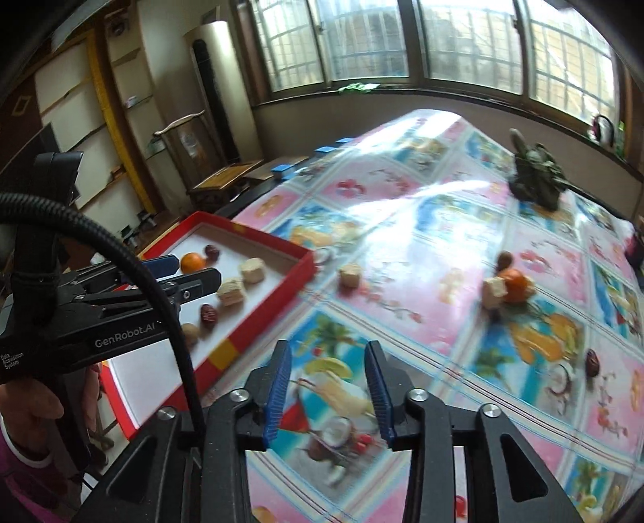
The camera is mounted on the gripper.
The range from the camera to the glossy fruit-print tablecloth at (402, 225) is 315 millimetres.
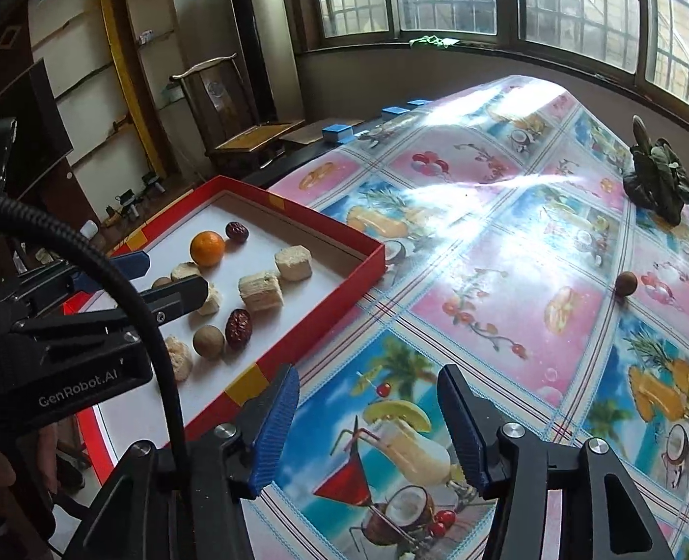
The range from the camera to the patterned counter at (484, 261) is 236 millimetres.
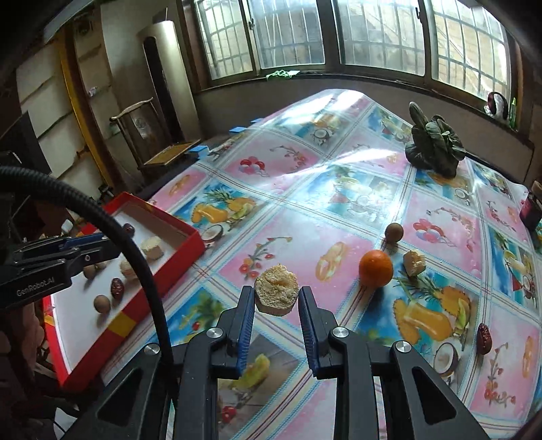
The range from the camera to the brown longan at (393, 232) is 199 millimetres.
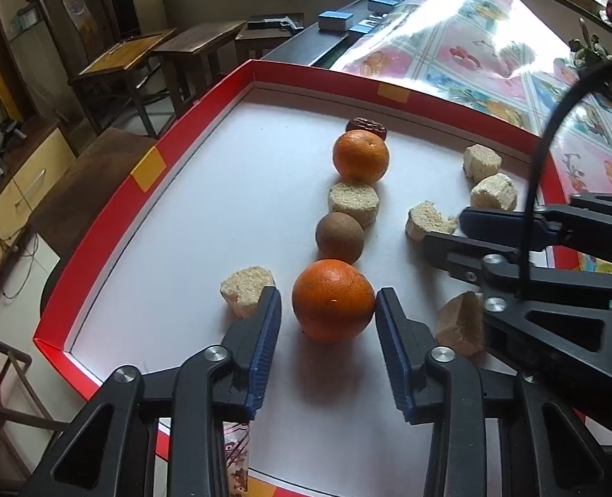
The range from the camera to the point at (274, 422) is 119 millimetres.
